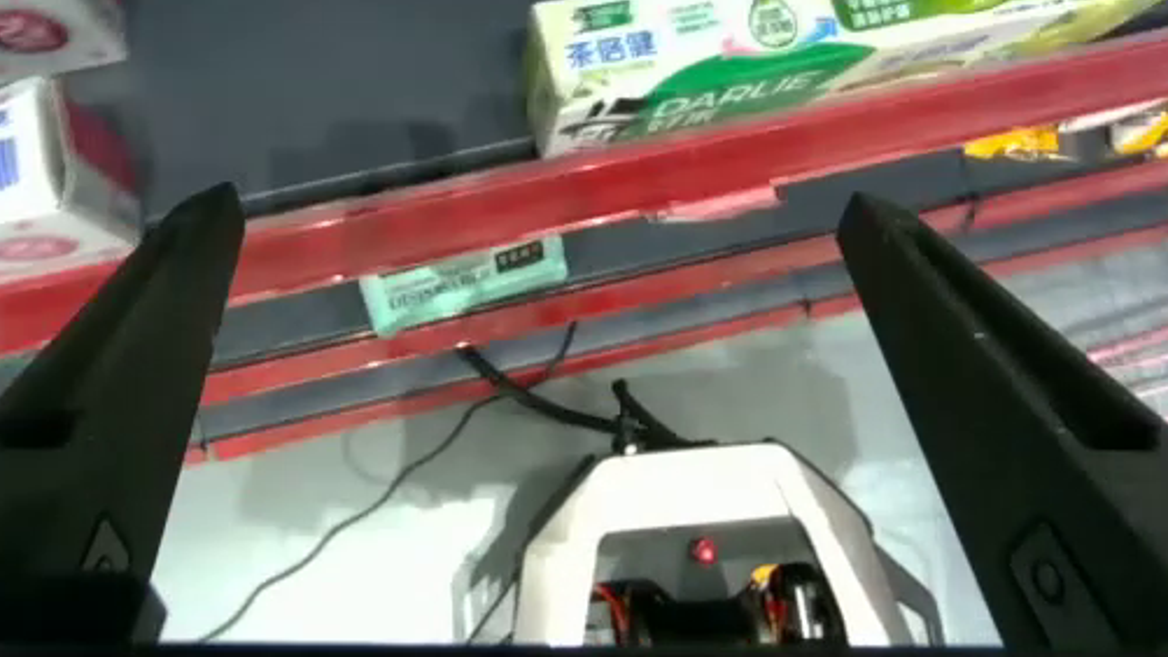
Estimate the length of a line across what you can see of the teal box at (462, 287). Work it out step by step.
Actual span ~ 17.5 cm
Endpoints: (368, 308), (566, 265)
Apparent span = sqrt((566 - 368)**2 + (308 - 265)**2) = 203 px
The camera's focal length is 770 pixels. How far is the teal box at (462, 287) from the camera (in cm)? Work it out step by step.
Depth = focal length * actual span / apparent span = 770 * 17.5 / 203 = 66.4 cm
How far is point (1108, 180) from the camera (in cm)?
76.9
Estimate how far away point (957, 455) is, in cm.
10.1
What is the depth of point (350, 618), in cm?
111.4
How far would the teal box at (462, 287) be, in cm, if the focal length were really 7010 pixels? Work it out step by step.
Depth = focal length * actual span / apparent span = 7010 * 17.5 / 203 = 604.3 cm
